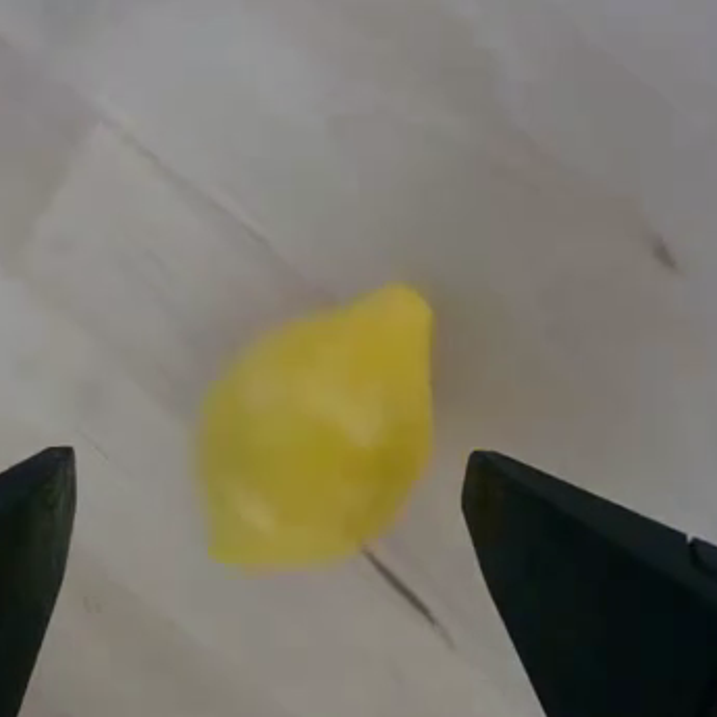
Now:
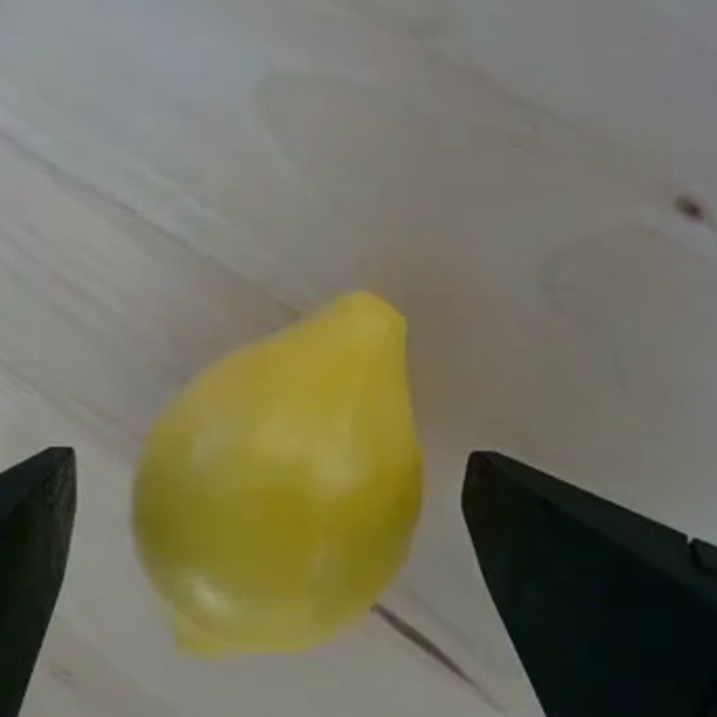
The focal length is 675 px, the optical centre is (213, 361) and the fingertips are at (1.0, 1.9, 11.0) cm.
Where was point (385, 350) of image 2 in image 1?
[414, 335]
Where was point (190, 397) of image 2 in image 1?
[246, 359]
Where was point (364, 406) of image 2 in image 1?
[391, 374]
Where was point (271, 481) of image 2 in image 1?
[307, 430]
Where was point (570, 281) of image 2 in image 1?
[563, 304]
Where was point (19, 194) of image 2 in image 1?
[124, 179]
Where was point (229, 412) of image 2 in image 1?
[278, 373]
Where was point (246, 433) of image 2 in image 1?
[290, 391]
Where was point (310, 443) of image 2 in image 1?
[343, 404]
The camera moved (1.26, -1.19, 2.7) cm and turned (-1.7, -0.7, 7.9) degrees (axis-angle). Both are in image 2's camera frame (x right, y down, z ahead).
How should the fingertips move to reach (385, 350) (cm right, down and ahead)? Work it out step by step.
Match in image 1: (414, 335)
Lens distortion: small
With the camera's turn undone = (414, 335) rotated by (1.7, 0.7, -7.9) degrees = (417, 287)
Shift in y = 287 - 350 = -63 px
Pixels from centre = 287 - 361 = -74 px
Depth = (focal length · move down - pixels from centre · move ahead) / shift = (675 · (-1.19) - (-74) · 2.7) / (-63) = (-803.25 - (-199.8)) / (-63) = -603.45 / (-63) = 9.6 cm
Right of the camera = (x - centre x) · depth / focal length = (385 - 213) · 9.6 / 675 = 2.4 cm
Down from the camera = (y - centre y) · depth / focal length = (350 - 361) · 9.6 / 675 = -0.2 cm
Offset = (right, down, depth) - fingertips = (2.4, -0.2, 9.6) - (1.0, 1.9, 11.0) = (1.4, -2.1, -1.4) cm
Would the fingertips close on that exact spot? no
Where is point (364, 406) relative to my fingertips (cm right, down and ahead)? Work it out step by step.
Match in image 1: (391, 374)
Lens distortion: small
With the camera's turn undone = (391, 374) rotated by (1.7, 0.7, -7.9) degrees = (399, 329)
Shift in y = 329 - 406 = -77 px
Pixels from centre = 329 - 361 = -32 px
Depth = (focal length · move down - pixels from centre · move ahead) / shift = (675 · (-1.19) - (-32) · 2.7) / (-77) = (-803.25 - (-86.4)) / (-77) = -716.85 / (-77) = 9.3 cm
Right of the camera = (x - centre x) · depth / focal length = (364 - 213) · 9.3 / 675 = 2.1 cm
Down from the camera = (y - centre y) · depth / focal length = (406 - 361) · 9.3 / 675 = 0.6 cm
Offset = (right, down, depth) - fingertips = (2.1, 0.6, 9.3) - (1.0, 1.9, 11.0) = (1.1, -1.3, -1.7) cm
Would the fingertips close on that exact spot? maybe
